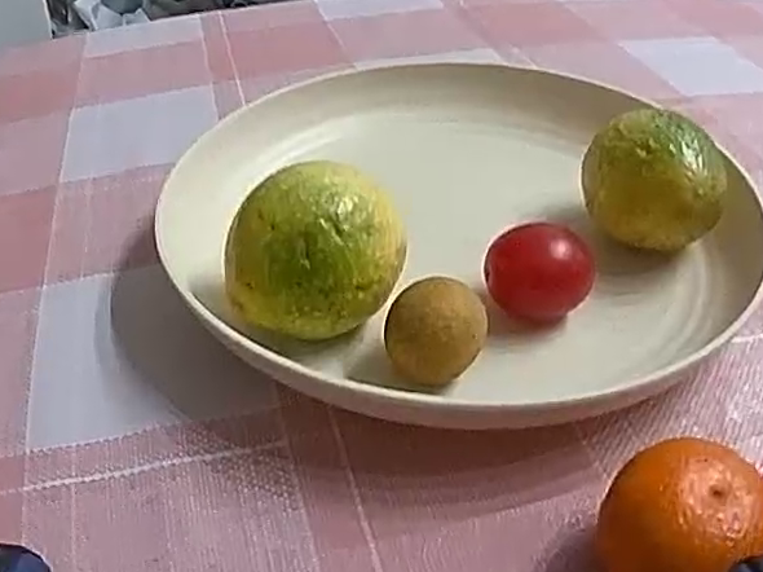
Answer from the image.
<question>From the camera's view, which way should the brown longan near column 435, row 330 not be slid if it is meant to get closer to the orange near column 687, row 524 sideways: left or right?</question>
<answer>left</answer>
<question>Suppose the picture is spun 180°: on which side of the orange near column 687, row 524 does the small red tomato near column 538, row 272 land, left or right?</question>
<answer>right</answer>
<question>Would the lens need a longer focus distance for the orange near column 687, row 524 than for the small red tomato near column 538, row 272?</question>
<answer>no</answer>
